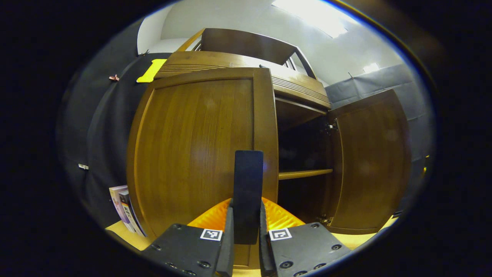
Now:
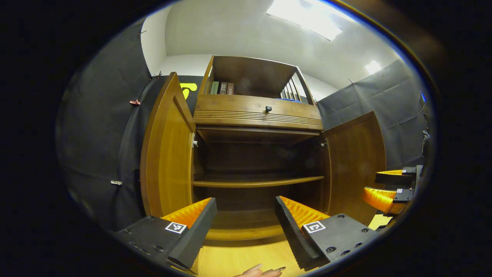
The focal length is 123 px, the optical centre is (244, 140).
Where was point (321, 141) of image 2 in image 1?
[328, 123]
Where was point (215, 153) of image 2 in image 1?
hidden
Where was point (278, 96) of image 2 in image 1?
hidden
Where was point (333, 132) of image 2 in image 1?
[345, 110]
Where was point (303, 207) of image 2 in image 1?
on the gripper
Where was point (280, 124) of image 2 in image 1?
[280, 88]
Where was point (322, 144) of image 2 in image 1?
[330, 126]
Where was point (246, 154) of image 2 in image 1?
hidden
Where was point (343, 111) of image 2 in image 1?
[341, 105]
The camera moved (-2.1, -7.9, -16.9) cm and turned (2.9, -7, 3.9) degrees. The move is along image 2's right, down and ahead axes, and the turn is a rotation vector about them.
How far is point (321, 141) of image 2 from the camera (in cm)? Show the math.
Match in image 1: (328, 123)
Lens distortion: too large to triangulate
Depth: about 49.1 cm
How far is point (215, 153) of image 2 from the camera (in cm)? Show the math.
Match in image 1: hidden, so can't triangulate
Depth: about 71.6 cm
